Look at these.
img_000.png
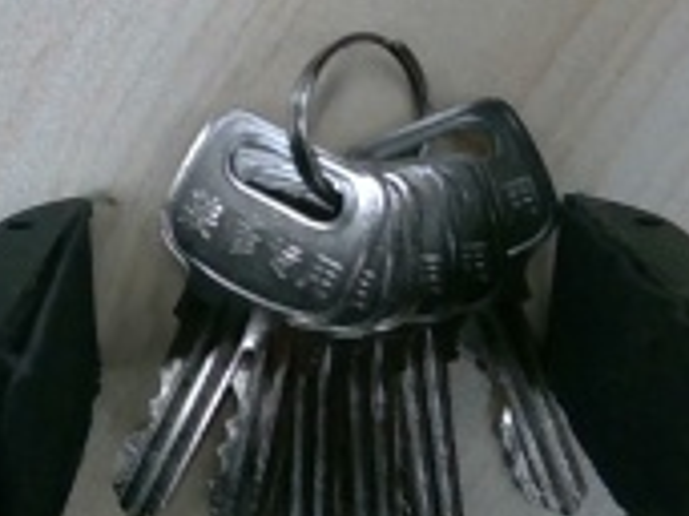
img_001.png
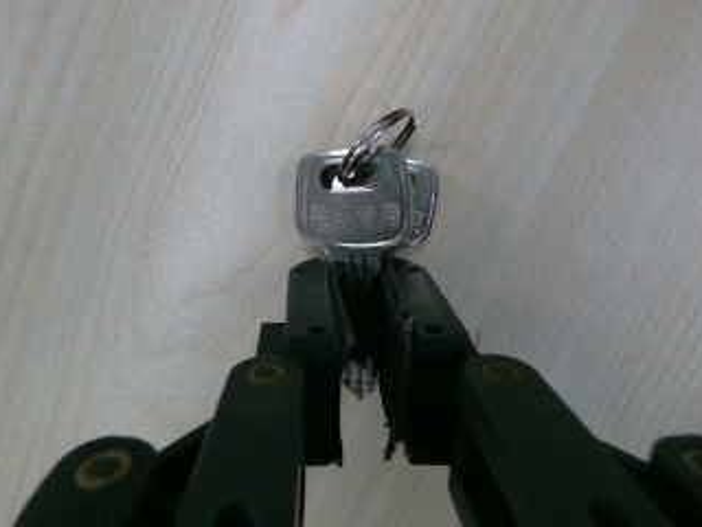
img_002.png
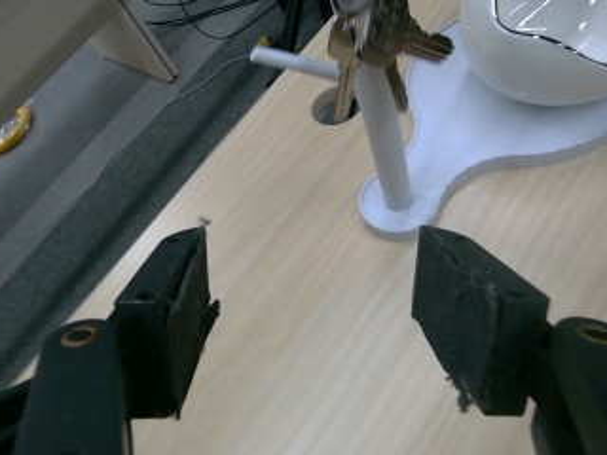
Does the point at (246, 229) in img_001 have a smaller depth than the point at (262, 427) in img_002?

yes

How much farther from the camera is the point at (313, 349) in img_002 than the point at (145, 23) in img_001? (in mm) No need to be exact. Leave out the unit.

185

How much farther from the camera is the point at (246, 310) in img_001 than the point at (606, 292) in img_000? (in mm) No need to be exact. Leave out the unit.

30

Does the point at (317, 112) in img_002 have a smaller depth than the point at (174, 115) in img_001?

no

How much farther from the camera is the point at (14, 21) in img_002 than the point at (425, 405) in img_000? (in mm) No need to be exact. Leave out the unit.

847

